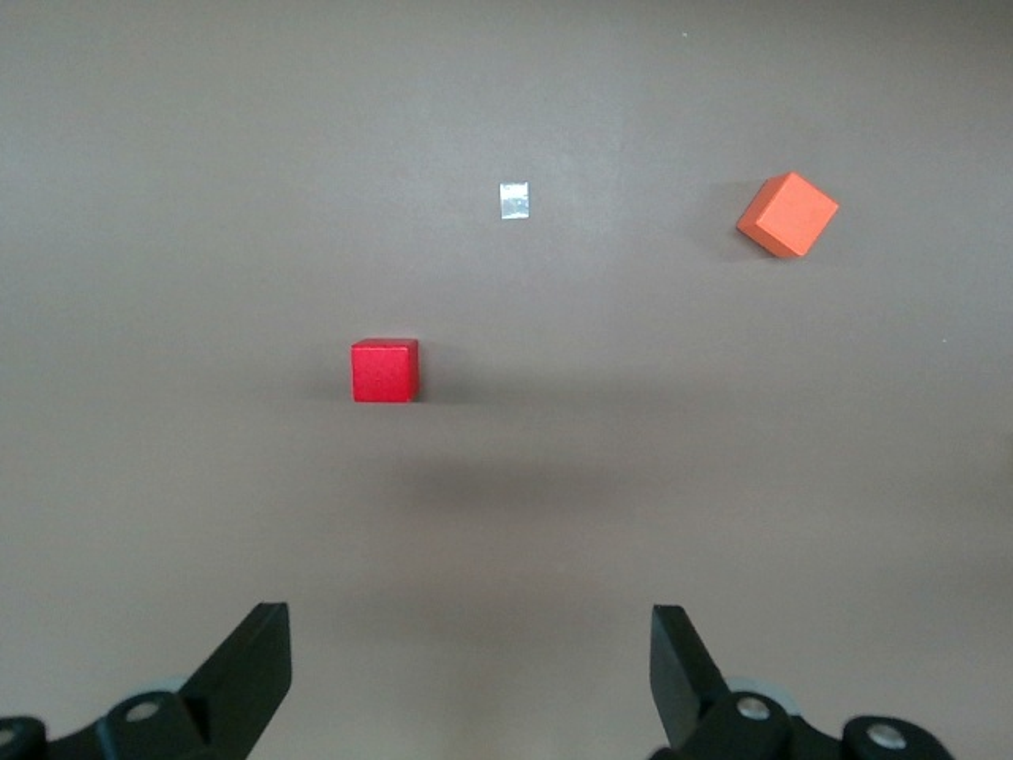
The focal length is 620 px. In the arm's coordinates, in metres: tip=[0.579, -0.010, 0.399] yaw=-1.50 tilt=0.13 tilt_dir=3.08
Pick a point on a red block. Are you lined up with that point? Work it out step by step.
Red block: at (385, 363)
Where the gripper would land: (507, 358)
Gap right in the picture ≈ -0.100 m
Gap up in the picture ≈ 0.007 m
Picture right, in the arm's axes = (cos(yaw), sin(yaw)) = (cos(-1.50), sin(-1.50)) = (0.071, -0.997)
Picture up, in the arm's axes = (-sin(yaw), cos(yaw)) = (0.997, 0.071)
Move = gap right * picture right + gap up * picture up = -0.100 * (0.071, -0.997) + 0.007 * (0.997, 0.071) = (0.000, 0.100) m
Target = tip + move = (0.579, -0.010) + (0.000, 0.100) = (0.579, 0.090) m
Distance to move = sqrt(0.000^2 + 0.100^2) = 0.100 m
Lined up (within 0.02 m)? 0.100 >= 0.02, so no
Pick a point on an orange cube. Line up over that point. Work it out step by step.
Orange cube: at (789, 212)
Where the gripper would land: (507, 358)
Gap right in the picture ≈ 0.230 m
Gap up in the picture ≈ 0.122 m
Picture right, in the arm's axes = (cos(yaw), sin(yaw)) = (cos(-1.50), sin(-1.50)) = (0.071, -0.997)
Picture up, in the arm's axes = (-sin(yaw), cos(yaw)) = (0.997, 0.071)
Move = gap right * picture right + gap up * picture up = 0.230 * (0.071, -0.997) + 0.122 * (0.997, 0.071) = (0.138, -0.221) m
Target = tip + move = (0.579, -0.010) + (0.138, -0.221) = (0.717, -0.231) m
Distance to move = sqrt(0.138^2 + (-0.221)^2) = 0.261 m
Lined up already (within 0.02 m)? 0.261 >= 0.02, so no
